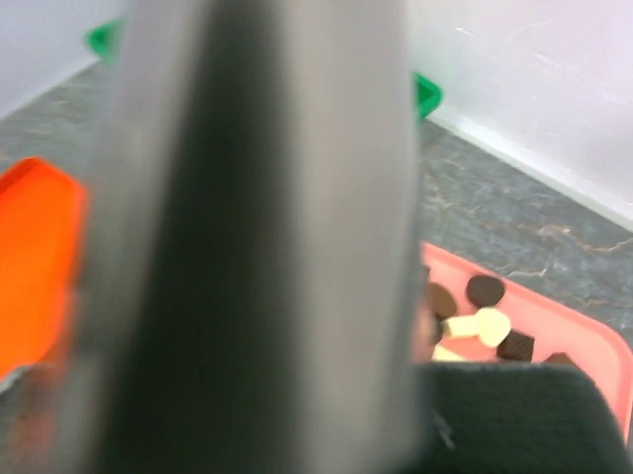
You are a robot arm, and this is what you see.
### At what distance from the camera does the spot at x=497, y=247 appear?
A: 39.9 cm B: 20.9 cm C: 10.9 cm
A

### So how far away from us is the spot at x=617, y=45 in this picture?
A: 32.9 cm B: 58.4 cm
A

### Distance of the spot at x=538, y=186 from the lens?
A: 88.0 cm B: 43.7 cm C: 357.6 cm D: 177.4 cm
B

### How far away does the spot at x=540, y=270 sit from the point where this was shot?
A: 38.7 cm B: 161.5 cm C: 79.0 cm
A

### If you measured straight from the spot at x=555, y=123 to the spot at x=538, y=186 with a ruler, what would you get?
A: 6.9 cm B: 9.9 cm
A

